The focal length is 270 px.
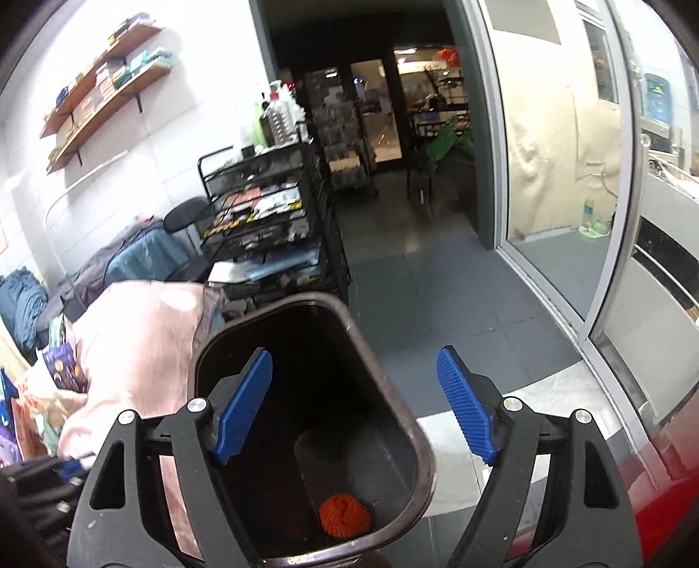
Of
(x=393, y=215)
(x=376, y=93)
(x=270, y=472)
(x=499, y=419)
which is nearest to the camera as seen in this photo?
(x=499, y=419)

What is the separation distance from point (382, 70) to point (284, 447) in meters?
4.436

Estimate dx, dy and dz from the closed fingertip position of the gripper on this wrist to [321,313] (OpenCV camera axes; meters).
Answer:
(-0.043, 0.003, 0.210)

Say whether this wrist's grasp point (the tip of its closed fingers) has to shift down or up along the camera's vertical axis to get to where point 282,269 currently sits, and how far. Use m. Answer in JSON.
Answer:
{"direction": "up", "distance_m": 0.075}

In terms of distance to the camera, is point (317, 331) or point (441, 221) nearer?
point (317, 331)

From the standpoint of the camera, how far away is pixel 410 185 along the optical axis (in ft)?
9.805

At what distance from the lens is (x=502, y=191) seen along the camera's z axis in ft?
4.015

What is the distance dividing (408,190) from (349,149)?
2.916 feet

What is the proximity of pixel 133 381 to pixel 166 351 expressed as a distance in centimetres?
7.5

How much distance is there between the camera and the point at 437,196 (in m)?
2.589

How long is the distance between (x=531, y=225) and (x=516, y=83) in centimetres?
82.5

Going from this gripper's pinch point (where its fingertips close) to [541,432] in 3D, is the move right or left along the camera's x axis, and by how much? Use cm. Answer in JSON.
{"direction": "right", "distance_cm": 5.8}

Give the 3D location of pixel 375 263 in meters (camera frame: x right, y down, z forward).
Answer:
(0.135, -0.122, 1.704)

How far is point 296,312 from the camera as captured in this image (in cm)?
34.8

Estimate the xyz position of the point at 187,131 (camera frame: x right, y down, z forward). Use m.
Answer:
(-0.841, -0.757, 1.000)

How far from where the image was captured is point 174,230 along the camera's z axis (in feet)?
3.785

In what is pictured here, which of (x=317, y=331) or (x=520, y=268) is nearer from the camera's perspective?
(x=317, y=331)

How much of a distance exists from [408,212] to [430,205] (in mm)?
251

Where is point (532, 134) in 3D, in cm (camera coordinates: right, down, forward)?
(94.5, -78.5, 103.2)

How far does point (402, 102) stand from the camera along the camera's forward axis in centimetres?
335.6

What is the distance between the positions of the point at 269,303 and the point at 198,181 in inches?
34.46

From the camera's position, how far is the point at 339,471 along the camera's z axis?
41.0 cm

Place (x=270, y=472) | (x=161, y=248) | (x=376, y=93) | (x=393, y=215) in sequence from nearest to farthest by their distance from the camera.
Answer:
(x=270, y=472)
(x=161, y=248)
(x=393, y=215)
(x=376, y=93)

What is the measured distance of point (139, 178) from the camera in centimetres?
108.4

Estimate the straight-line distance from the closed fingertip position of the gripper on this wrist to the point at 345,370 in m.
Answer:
0.289

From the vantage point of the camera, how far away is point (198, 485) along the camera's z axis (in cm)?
4.3
